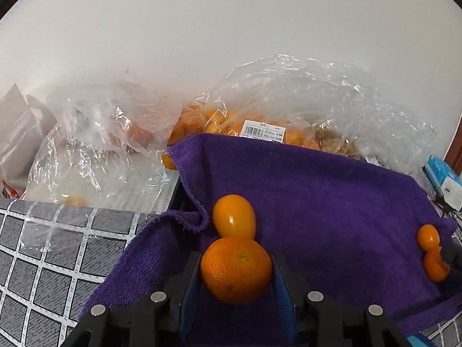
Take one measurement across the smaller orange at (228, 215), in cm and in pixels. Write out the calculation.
Actual size ≈ 3.2 cm
Edge pixels: (212, 214), (255, 218)
Size in the image = √((255 − 212)² + (218 − 214)²) = 43 px
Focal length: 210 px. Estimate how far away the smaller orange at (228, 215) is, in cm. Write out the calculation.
Distance from the camera = focal length × actual size / size in the image = 210 × 3.2 / 43 = 15.6 cm
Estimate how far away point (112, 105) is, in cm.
19.2
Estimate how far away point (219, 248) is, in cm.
10.1
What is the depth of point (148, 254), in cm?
10.5
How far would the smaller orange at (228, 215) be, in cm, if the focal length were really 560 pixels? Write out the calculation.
Distance from the camera = focal length × actual size / size in the image = 560 × 3.2 / 43 = 41.7 cm
